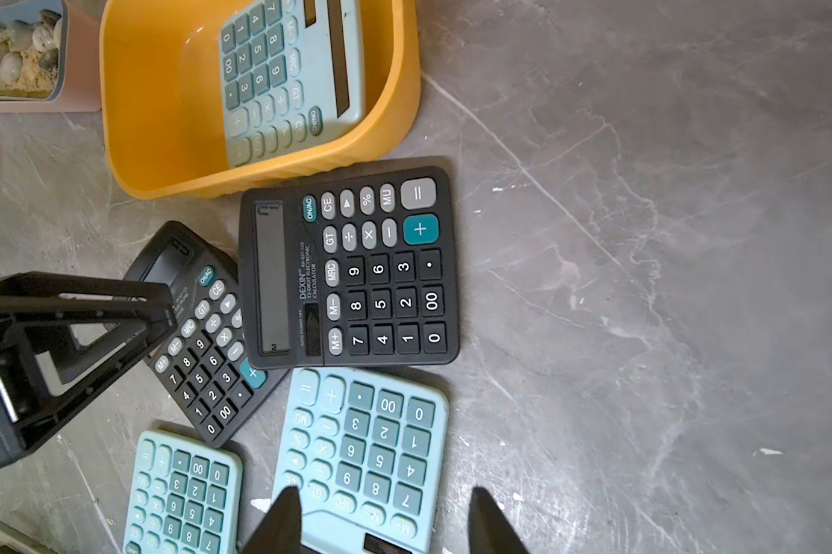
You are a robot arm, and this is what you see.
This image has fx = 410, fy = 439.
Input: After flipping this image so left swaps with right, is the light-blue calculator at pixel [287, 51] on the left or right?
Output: right
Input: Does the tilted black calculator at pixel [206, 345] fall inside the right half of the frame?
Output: no
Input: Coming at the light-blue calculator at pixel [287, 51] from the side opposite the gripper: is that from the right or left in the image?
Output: left
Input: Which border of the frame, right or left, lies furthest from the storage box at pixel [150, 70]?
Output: right
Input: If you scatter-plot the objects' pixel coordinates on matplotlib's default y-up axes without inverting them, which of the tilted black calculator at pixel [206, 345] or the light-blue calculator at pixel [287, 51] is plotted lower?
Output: the light-blue calculator
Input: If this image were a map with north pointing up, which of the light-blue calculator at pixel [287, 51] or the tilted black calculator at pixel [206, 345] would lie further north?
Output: the light-blue calculator
